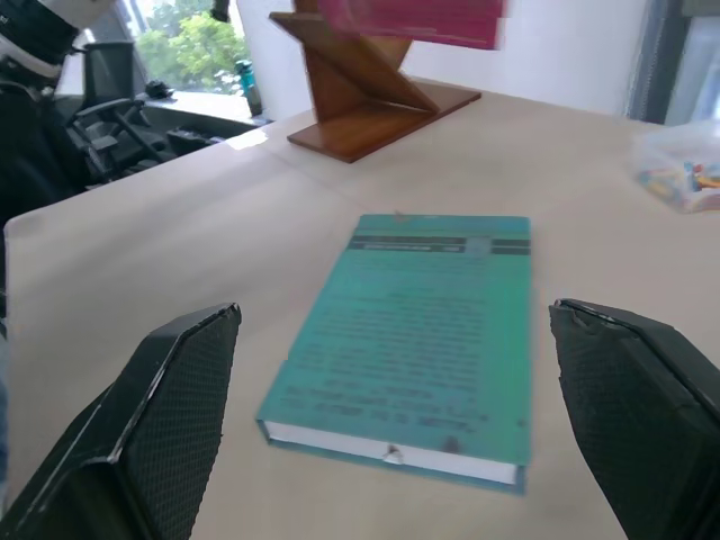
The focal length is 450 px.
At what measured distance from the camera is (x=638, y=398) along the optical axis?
68mm

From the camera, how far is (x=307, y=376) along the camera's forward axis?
0.290m

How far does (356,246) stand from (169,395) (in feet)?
1.084

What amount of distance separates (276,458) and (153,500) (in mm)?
233

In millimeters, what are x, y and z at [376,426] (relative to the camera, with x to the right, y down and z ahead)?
(12, 89, 252)

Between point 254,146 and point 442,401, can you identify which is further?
point 254,146

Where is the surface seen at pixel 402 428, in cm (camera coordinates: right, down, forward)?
(2.6, 8.9, 24.8)

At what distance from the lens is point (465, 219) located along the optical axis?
1.287ft

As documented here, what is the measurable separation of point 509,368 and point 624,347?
0.205 m

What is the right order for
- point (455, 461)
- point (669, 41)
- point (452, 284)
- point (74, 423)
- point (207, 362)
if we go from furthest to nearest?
point (669, 41)
point (452, 284)
point (455, 461)
point (207, 362)
point (74, 423)

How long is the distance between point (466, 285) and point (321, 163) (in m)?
0.348

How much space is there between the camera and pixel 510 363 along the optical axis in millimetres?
268

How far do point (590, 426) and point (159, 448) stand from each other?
75mm

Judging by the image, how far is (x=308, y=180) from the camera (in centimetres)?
57.9

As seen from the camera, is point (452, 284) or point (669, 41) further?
point (669, 41)

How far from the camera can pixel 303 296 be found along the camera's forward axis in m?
0.401

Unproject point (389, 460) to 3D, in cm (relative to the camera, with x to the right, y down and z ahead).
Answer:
(2.0, 11.1, 25.8)

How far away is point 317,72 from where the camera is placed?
0.688 meters

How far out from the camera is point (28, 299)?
0.479 metres

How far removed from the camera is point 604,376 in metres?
0.078

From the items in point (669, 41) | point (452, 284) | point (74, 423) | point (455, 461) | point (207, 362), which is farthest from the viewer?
point (669, 41)

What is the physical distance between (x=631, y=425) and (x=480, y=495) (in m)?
0.192

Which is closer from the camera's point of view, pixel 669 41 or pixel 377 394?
pixel 377 394
